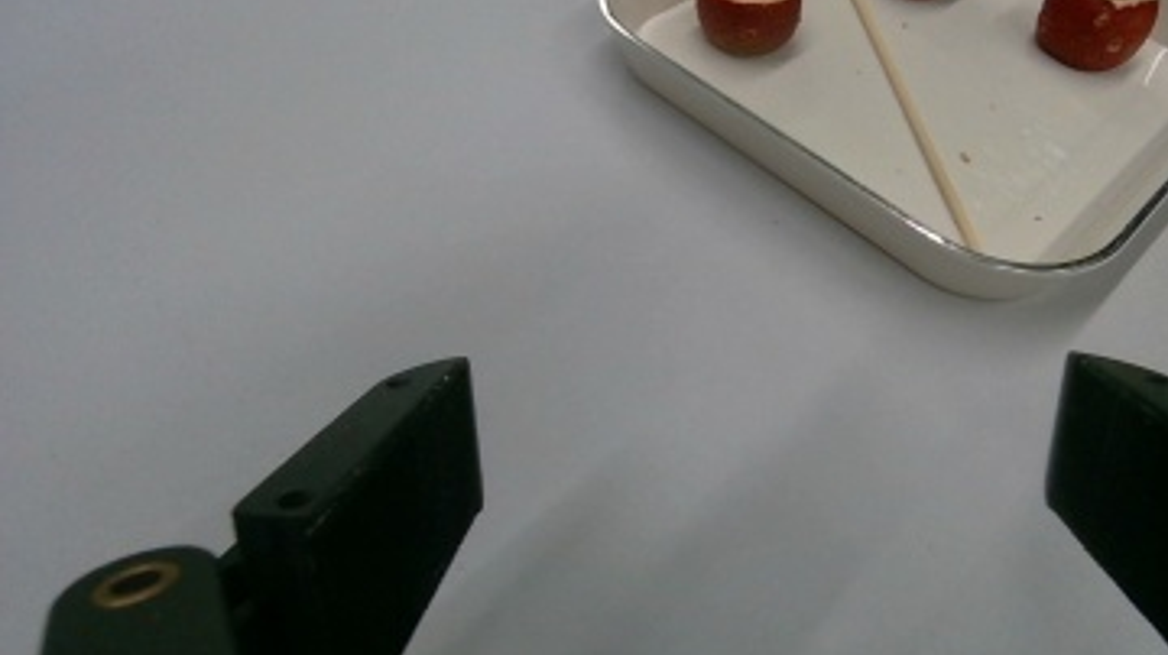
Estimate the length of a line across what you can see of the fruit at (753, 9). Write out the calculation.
True size ≈ 2.7 cm
Endpoints: (699, 9), (799, 9)
Size in the image = 799 - 699 = 100 px
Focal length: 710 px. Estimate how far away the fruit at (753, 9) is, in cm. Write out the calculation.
Depth = focal length · true size / size in the image = 710 · 2.7 / 100 = 19.2 cm
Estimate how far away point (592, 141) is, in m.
0.181
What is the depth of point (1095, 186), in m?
0.179
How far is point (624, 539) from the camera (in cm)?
12.3
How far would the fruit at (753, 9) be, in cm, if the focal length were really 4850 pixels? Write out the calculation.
Depth = focal length · true size / size in the image = 4850 · 2.7 / 100 = 130.9 cm
